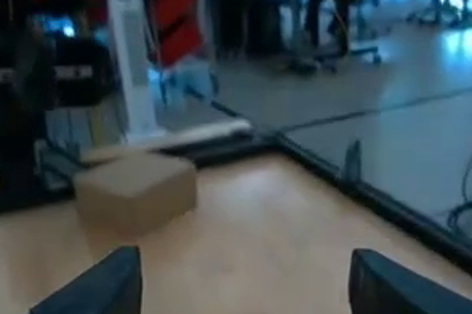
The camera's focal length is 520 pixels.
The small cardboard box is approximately 5.8 inches in width.
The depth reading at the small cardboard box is 22.2 inches.
